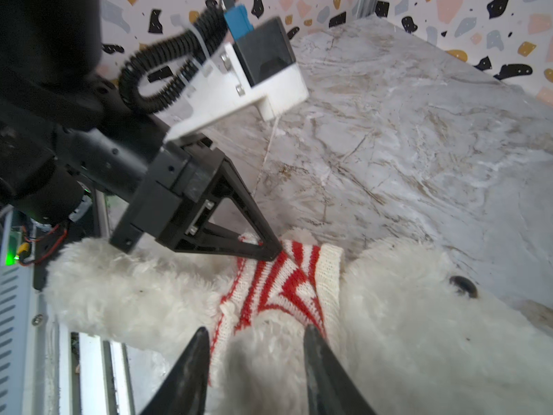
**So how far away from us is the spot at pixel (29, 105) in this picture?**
approximately 100 mm

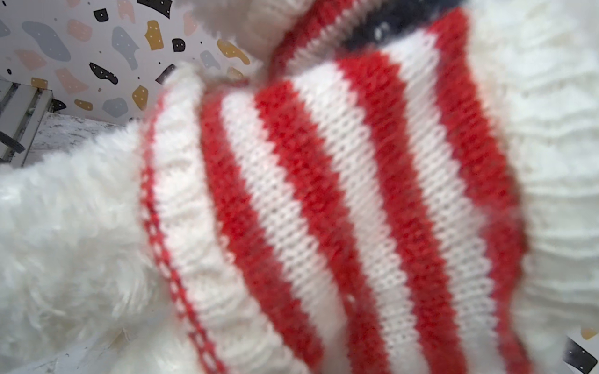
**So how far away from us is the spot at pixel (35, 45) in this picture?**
approximately 479 mm

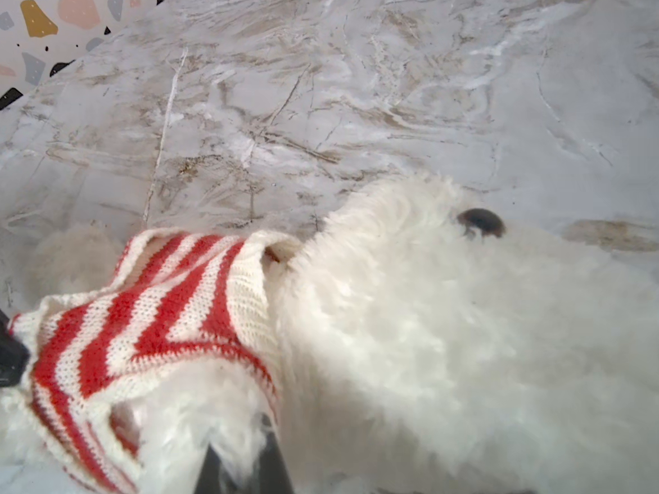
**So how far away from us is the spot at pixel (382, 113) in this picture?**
approximately 343 mm

